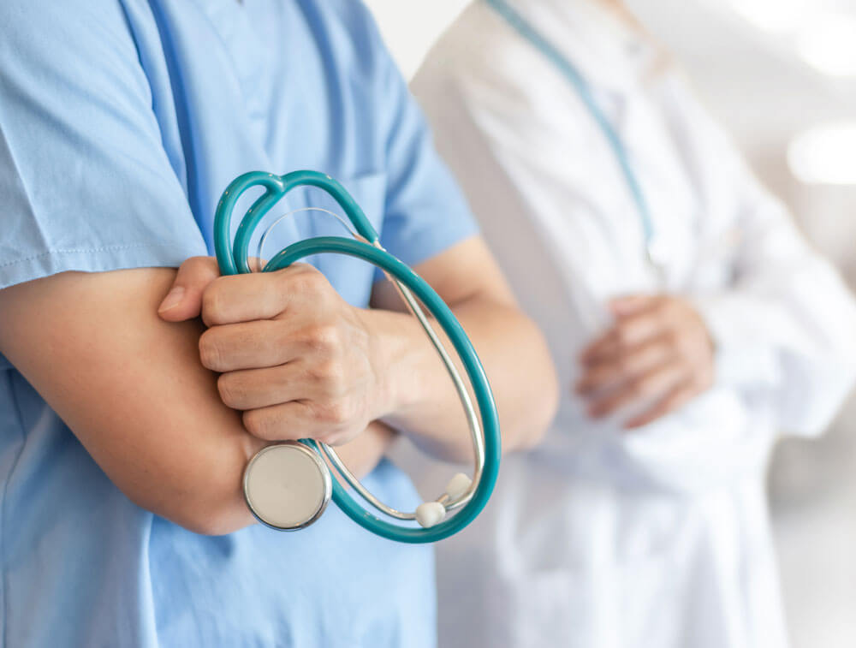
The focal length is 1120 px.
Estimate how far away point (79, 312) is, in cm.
54.9
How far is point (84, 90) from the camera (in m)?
0.552
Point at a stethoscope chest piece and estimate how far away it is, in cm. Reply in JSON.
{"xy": [287, 485], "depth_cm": 56.5}
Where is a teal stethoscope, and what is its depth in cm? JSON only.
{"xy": [301, 464], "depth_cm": 56.3}
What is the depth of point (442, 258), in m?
0.778
